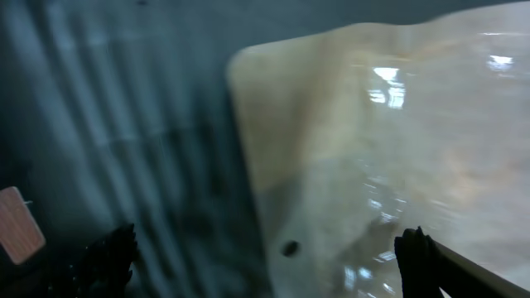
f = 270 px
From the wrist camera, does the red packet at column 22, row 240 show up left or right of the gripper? Left, judging by the image.
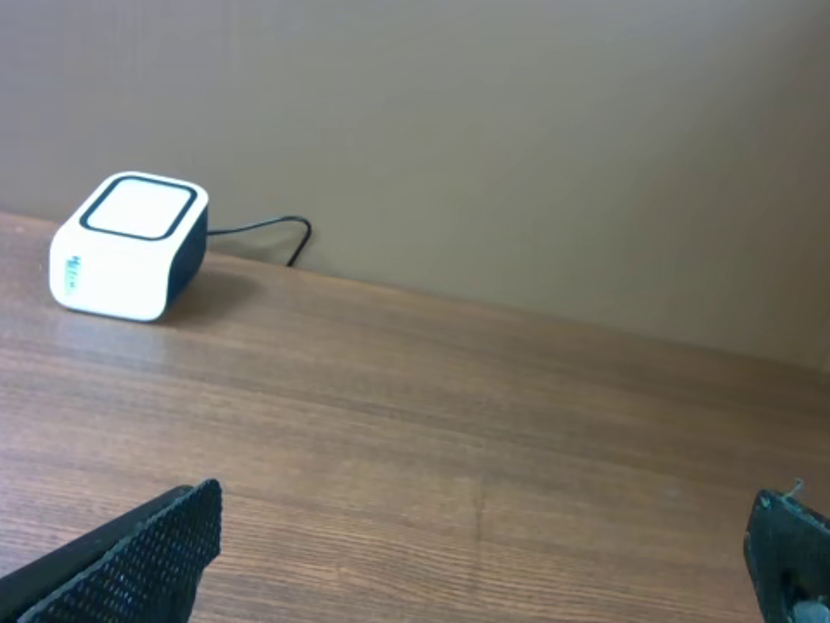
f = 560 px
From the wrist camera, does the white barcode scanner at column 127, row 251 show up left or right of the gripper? Left, judging by the image.
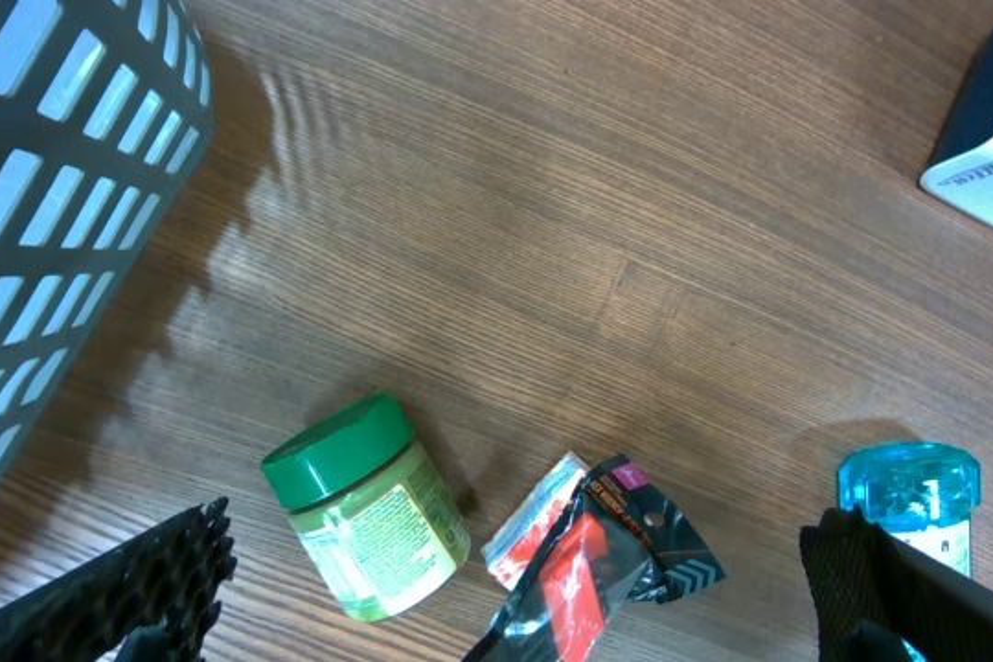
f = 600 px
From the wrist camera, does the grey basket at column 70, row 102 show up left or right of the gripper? Left, judging by the image.
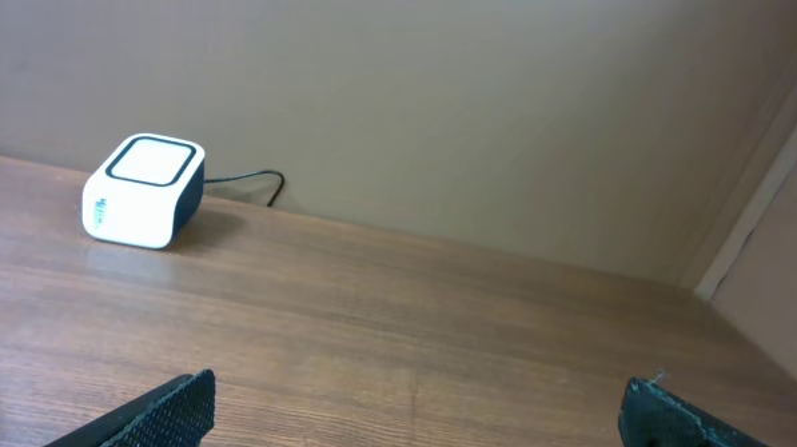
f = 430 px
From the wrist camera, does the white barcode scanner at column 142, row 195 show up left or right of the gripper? Left, judging by the image.
